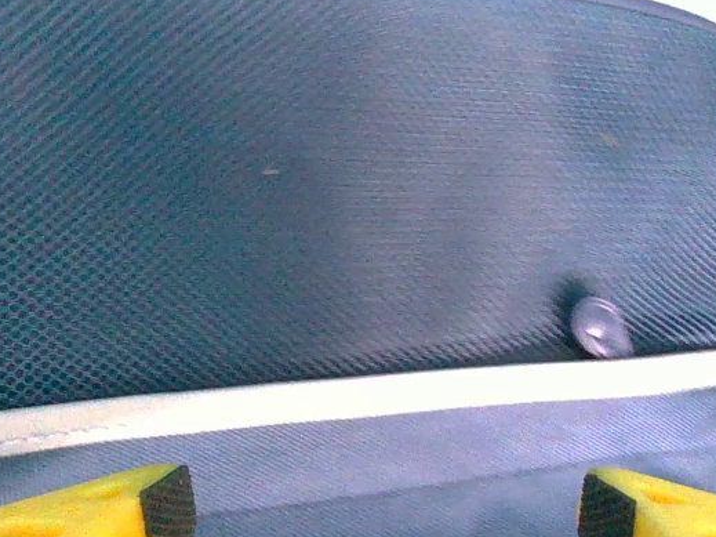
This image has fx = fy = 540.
Where does the small snap located at (600, 327) sit, left or right, with respect to the gripper? Tell me briefly.
With the gripper as reference, the small snap located at (600, 327) sits to the right.
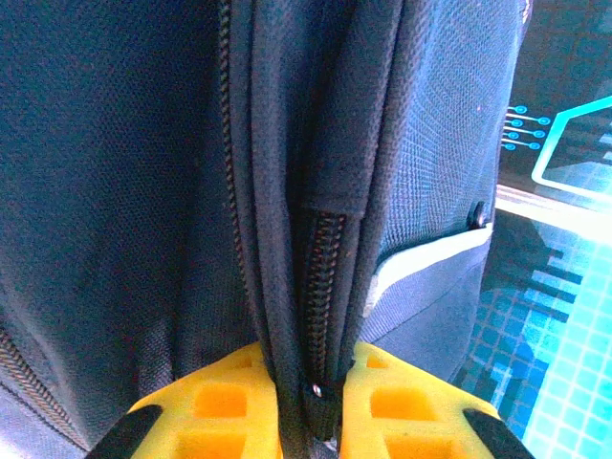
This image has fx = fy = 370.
Where does the backpack located at (144, 143) sit, left or right, with respect to the gripper? Tell me briefly.
With the gripper as reference, the backpack located at (144, 143) sits to the left.
